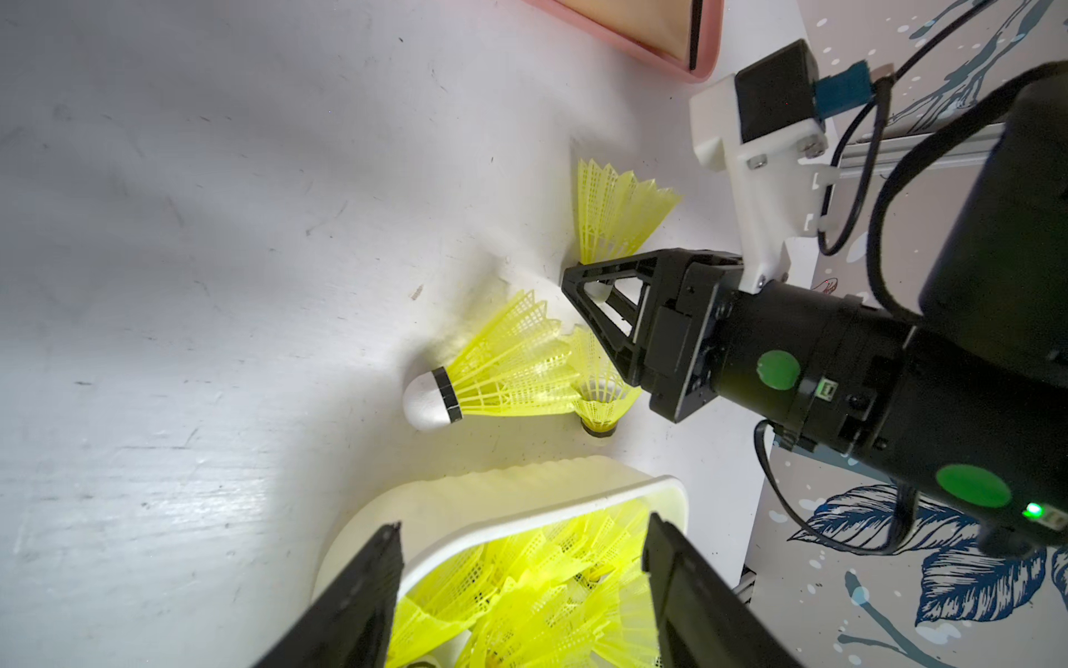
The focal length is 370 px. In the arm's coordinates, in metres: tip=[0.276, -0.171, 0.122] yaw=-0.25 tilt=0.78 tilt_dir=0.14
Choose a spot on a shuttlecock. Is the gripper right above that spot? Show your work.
Shuttlecock: at (509, 374)
Going straight down, the gripper lands at: (374, 409)
Gap right in the image ~ 0.054 m
Gap up in the image ~ 0.012 m
Image right, in the arm's axes = (cos(yaw), sin(yaw)) = (cos(-0.25), sin(-0.25)) = (0.969, -0.247)
Image up, in the arm's axes = (-sin(yaw), cos(yaw)) = (0.247, 0.969)
Move = gap right * image right + gap up * image up = 0.054 * (0.969, -0.247) + 0.012 * (0.247, 0.969) = (0.055, -0.002) m
New position = tip + move = (0.276, -0.171) + (0.055, -0.002) = (0.331, -0.173) m
Length of the move = sqrt(0.055**2 + (-0.002)**2) = 0.055 m
Lined up (within 0.02 m)? 0.055 >= 0.02, so no
